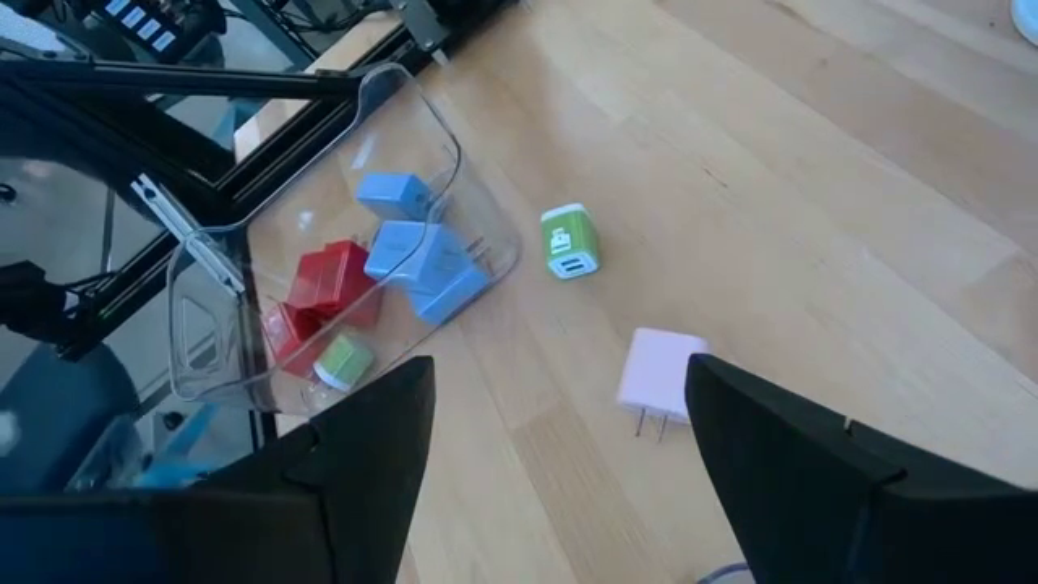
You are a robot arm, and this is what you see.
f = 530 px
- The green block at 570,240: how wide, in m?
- 0.037 metres.
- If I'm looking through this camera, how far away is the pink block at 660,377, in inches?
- 11.4 inches.
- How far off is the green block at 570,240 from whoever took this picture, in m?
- 0.348 metres.
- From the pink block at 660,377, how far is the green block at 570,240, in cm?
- 10.9 centimetres.
